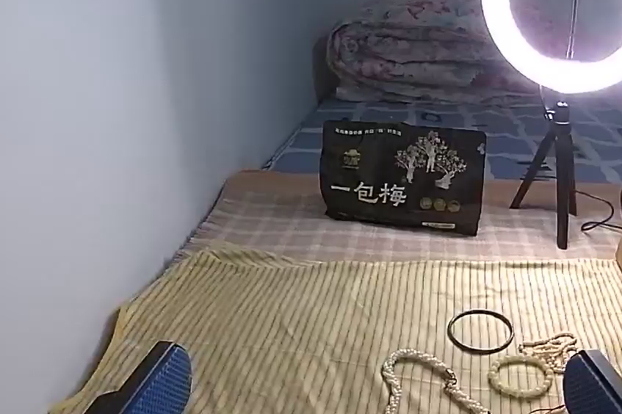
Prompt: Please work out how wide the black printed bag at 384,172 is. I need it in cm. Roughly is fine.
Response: 15

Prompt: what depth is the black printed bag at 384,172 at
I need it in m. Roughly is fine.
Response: 0.64

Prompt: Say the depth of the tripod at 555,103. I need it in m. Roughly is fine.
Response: 0.59

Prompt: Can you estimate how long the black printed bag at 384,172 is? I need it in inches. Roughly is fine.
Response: 9

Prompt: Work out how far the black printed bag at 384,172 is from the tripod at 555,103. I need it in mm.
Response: 266

